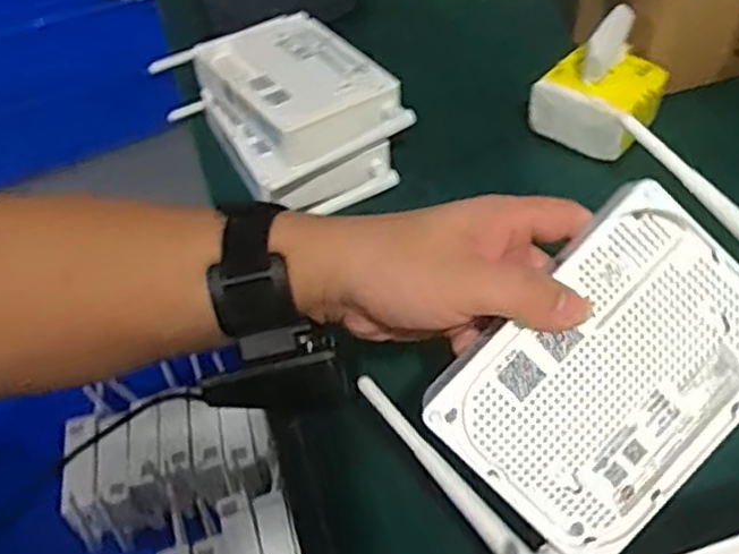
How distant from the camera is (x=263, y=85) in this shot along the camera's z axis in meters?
0.611

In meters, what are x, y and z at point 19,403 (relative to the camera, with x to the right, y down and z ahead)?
(-0.433, 0.158, 1.053)

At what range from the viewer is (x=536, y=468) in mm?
331

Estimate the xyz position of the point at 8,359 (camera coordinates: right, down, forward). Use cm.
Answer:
(-15.3, 3.4, 35.9)

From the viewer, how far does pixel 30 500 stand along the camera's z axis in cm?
106.3

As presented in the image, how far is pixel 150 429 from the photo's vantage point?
1.016m

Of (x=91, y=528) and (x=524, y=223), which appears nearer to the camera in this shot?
(x=524, y=223)

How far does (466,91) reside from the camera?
2.196ft

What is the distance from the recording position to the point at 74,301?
13.90 inches

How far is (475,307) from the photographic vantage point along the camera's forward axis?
1.034 ft

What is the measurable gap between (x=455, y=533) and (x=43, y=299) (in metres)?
0.242

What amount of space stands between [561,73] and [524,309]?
398 millimetres

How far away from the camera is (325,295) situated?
1.111 feet

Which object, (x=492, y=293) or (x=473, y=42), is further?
(x=473, y=42)

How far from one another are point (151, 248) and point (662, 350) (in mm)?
234

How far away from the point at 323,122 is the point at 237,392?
0.275 meters

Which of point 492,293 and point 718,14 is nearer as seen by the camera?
point 492,293

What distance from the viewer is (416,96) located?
26.25 inches

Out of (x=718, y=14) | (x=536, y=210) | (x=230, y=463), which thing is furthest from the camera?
(x=230, y=463)

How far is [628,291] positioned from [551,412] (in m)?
0.066

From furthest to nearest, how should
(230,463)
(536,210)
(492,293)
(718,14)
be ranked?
1. (230,463)
2. (718,14)
3. (536,210)
4. (492,293)

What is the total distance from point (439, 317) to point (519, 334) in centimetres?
3.8

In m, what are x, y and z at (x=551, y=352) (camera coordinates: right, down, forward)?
(0.082, 0.034, 0.325)
